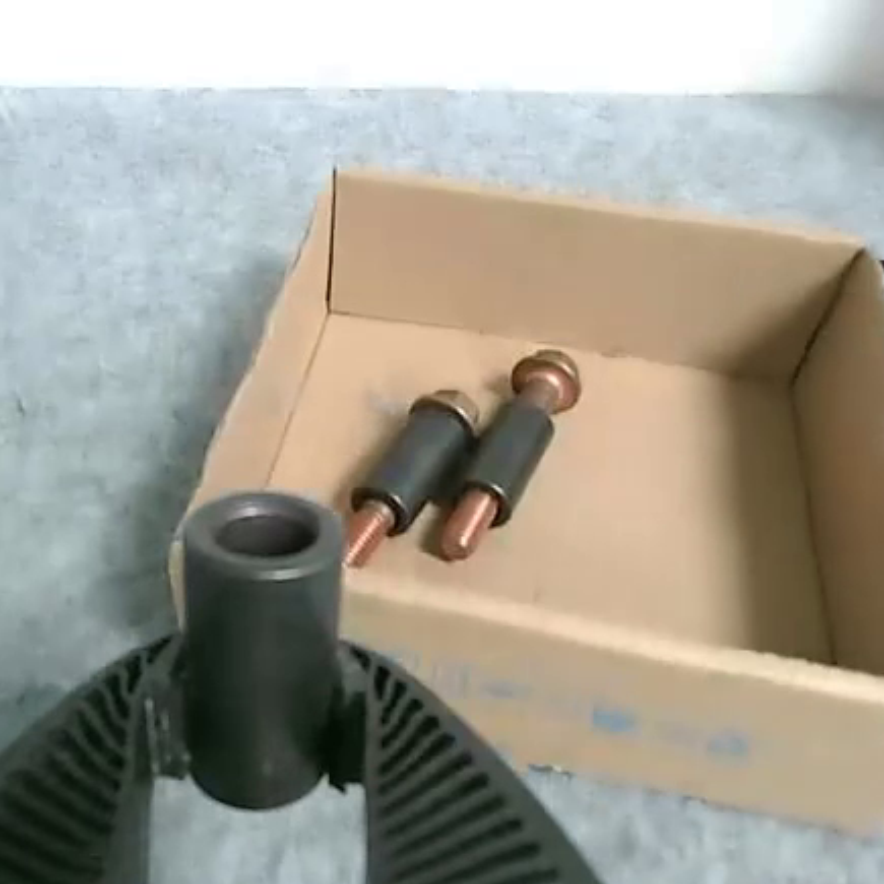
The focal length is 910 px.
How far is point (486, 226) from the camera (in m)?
0.270
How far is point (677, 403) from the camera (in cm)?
27.9
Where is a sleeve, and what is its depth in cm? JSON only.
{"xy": [259, 608], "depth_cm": 10.3}
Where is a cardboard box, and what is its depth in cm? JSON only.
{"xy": [592, 689], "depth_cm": 17.4}
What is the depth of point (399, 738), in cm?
10.5
